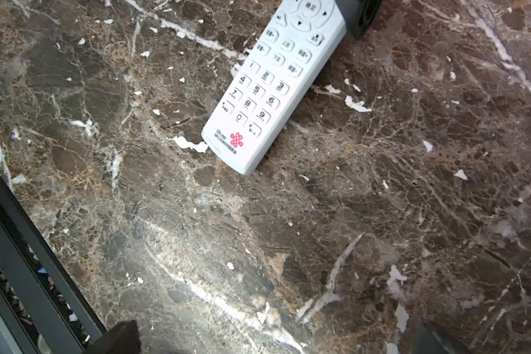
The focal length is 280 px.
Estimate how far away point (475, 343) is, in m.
0.174
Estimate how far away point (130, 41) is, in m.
0.254
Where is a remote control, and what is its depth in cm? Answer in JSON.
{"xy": [300, 38], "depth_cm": 17.8}
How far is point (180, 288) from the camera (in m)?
0.207
